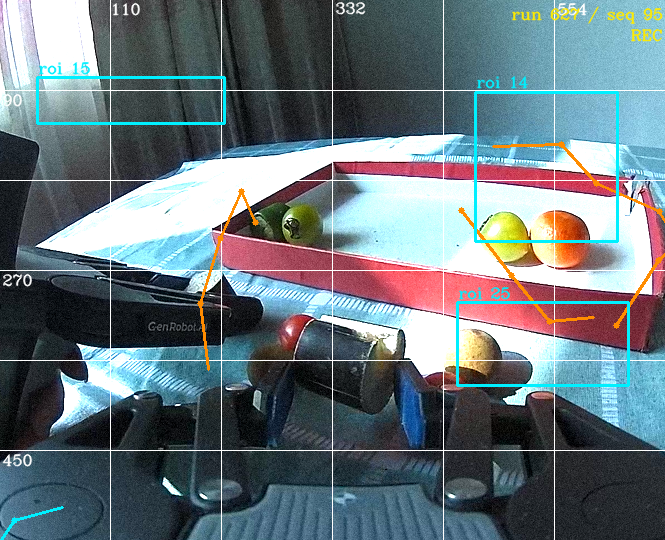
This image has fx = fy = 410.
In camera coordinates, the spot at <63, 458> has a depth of 56 millimetres.
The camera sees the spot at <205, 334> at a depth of 183 millimetres.
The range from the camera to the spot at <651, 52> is 683 millimetres.
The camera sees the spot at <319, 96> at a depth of 1302 millimetres.
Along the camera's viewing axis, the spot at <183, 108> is 973 millimetres out.
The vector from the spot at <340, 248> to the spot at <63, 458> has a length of 285 millimetres.
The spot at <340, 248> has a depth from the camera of 332 millimetres.
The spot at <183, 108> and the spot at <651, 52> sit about 1195 millimetres from each other.
